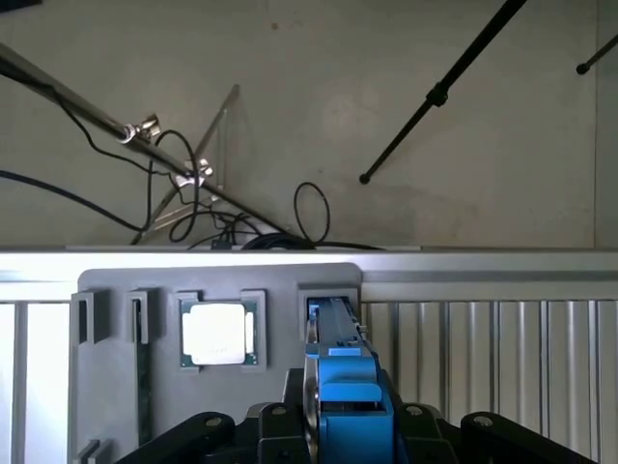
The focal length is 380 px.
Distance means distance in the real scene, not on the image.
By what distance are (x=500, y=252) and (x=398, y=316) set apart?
0.10 m

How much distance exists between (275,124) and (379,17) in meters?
0.47

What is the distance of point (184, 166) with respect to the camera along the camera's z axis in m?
0.71

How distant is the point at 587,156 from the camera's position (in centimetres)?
118.4

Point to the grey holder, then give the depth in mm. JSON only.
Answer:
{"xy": [107, 386], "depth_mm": 274}

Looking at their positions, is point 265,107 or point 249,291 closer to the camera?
point 249,291

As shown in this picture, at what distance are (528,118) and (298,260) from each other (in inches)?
47.29

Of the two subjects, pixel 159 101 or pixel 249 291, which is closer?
pixel 249 291

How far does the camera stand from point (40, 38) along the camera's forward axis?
1121mm

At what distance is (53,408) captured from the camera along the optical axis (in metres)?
0.28

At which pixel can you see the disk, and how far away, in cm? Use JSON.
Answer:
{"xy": [341, 372], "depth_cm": 10.7}

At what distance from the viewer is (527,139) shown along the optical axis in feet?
3.87

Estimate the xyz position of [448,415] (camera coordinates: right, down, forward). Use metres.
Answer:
(0.109, 0.139, 0.292)

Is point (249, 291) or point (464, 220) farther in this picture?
point (464, 220)

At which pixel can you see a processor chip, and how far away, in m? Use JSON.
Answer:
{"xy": [218, 333], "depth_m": 0.266}

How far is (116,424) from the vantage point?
0.895 ft

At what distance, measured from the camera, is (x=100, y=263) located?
0.28m

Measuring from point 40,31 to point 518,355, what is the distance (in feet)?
4.76

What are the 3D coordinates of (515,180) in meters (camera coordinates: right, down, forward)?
(0.643, -0.175, 1.173)

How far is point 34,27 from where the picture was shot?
1.12 meters
